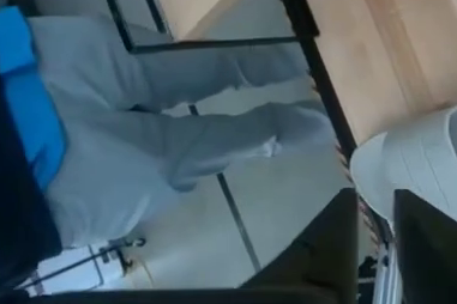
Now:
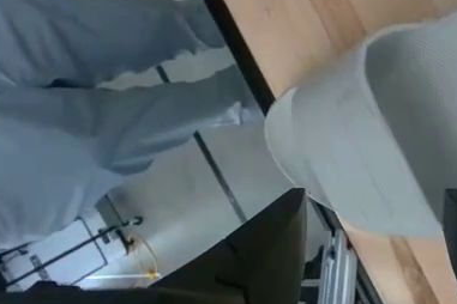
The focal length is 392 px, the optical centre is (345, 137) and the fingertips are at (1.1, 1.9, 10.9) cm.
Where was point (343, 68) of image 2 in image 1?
[431, 127]
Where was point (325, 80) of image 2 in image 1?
[415, 133]
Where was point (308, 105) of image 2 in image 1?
[404, 148]
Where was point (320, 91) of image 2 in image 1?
[411, 140]
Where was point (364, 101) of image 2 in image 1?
[448, 151]
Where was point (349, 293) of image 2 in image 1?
[397, 294]
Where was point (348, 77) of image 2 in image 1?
[435, 133]
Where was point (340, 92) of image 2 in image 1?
[427, 143]
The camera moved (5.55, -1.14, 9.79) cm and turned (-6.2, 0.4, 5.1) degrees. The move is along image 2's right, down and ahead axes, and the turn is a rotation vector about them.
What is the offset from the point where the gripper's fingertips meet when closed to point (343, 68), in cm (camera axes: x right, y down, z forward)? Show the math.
In image 1: (431, 127)
Lens distortion: small
Without the rotation = (431, 127) rotated by (6.2, -0.4, -5.1) degrees = (426, 77)
Shift in x = 426 - 343 = 83 px
Pixels from centre = 426 - 345 = 81 px
Depth = (focal length × move right - pixels from centre × move ahead) / shift = (392 × 5.55 - 81 × 9.79) / 83 = (2175.6 - 792.99) / 83 = 1382.61 / 83 = 16.7 cm
Right of the camera = (x - centre x) × depth / focal length = (343 - 345) × 16.7 / 392 = -0.1 cm
Down from the camera = (y - centre y) × depth / focal length = (68 - 137) × 16.7 / 392 = -2.9 cm
From the fingertips = (right, down, depth) - fingertips = (-0.1, -2.9, 16.7) - (1.1, 1.9, 10.9) = (-1.2, -4.8, 5.8) cm
Between the fingers? no
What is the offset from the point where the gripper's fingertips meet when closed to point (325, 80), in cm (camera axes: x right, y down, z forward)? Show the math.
In image 1: (415, 133)
Lens distortion: small
Without the rotation = (415, 133) rotated by (6.2, -0.4, -5.1) degrees = (410, 84)
Shift in x = 410 - 325 = 85 px
Pixels from centre = 410 - 345 = 65 px
Depth = (focal length × move right - pixels from centre × move ahead) / shift = (392 × 5.55 - 65 × 9.79) / 85 = (2175.6 - 636.35) / 85 = 1539.25 / 85 = 18.1 cm
Right of the camera = (x - centre x) × depth / focal length = (325 - 345) × 18.1 / 392 = -0.9 cm
Down from the camera = (y - centre y) × depth / focal length = (80 - 137) × 18.1 / 392 = -2.6 cm
From the fingertips = (right, down, depth) - fingertips = (-0.9, -2.6, 18.1) - (1.1, 1.9, 10.9) = (-2.0, -4.5, 7.2) cm
Between the fingers? no
